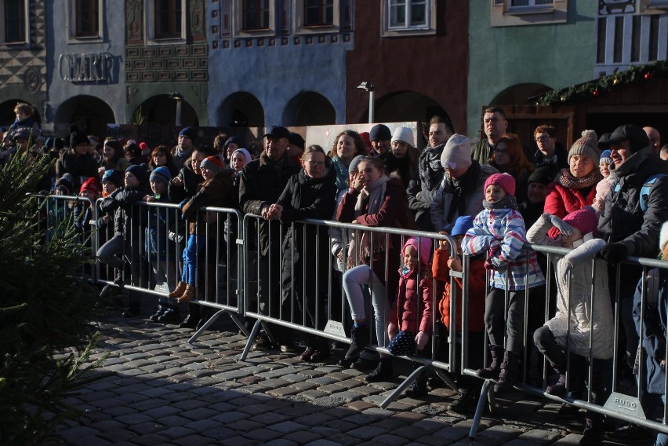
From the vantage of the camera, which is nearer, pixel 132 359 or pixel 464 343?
pixel 464 343

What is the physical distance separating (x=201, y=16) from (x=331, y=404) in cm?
2009

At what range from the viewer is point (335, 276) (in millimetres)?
7793

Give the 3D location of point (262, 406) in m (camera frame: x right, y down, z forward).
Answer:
(-0.52, 1.32, 6.60)

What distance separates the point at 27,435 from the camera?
4.42 metres

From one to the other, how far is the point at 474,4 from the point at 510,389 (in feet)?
53.0

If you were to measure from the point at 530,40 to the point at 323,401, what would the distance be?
49.9 feet

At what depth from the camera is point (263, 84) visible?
24.4 metres

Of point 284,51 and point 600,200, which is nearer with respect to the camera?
point 600,200

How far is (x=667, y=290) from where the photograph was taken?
5160mm

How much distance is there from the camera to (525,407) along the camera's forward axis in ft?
21.8

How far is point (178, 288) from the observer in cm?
918

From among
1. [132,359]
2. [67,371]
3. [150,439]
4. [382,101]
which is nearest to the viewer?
[67,371]

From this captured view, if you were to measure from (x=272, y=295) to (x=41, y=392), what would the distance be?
3785 mm

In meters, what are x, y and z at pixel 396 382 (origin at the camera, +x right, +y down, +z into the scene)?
(0.50, 1.26, 7.30)

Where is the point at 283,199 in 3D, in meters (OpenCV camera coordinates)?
(-0.45, -0.21, 8.23)

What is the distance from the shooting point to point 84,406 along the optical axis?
6.59 meters

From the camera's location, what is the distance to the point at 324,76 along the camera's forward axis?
23344mm

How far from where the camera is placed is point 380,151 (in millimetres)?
9086

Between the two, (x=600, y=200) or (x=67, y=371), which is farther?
(x=600, y=200)

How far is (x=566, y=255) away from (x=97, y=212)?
637 centimetres

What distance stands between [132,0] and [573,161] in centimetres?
2194

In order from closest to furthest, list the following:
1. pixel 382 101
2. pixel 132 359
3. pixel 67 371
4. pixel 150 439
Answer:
pixel 67 371 < pixel 150 439 < pixel 132 359 < pixel 382 101
